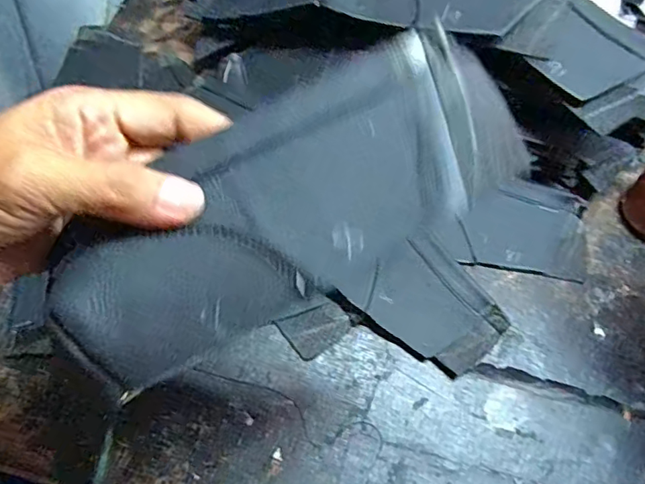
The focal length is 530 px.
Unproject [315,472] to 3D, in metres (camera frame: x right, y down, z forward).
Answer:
(-0.005, 0.154, 0.351)

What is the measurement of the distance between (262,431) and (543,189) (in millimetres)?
298

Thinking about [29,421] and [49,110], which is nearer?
[49,110]

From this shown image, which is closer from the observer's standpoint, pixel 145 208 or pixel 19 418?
pixel 145 208

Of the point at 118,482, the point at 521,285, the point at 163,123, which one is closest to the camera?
the point at 163,123

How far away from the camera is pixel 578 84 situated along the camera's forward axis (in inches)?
14.89

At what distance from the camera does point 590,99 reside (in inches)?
14.77

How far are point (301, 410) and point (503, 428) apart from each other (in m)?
0.144

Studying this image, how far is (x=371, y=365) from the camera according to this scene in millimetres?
389

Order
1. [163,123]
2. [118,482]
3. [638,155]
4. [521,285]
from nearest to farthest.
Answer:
[163,123]
[118,482]
[521,285]
[638,155]

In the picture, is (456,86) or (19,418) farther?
(19,418)

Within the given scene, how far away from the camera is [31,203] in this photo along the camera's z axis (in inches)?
7.27

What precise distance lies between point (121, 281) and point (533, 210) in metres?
0.352

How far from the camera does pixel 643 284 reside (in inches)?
17.04

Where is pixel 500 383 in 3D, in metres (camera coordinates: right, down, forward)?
(0.131, 0.104, 0.387)

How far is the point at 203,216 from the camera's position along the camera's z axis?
0.201 m

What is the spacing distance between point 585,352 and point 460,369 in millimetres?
102

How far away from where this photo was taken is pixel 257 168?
0.206 m

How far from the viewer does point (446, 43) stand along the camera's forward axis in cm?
20.3

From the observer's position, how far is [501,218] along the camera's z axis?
0.439 meters

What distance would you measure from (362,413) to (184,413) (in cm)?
12.3

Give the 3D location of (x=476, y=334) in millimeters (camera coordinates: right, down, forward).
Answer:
(116, 70, 398)

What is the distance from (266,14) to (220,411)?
31.2cm
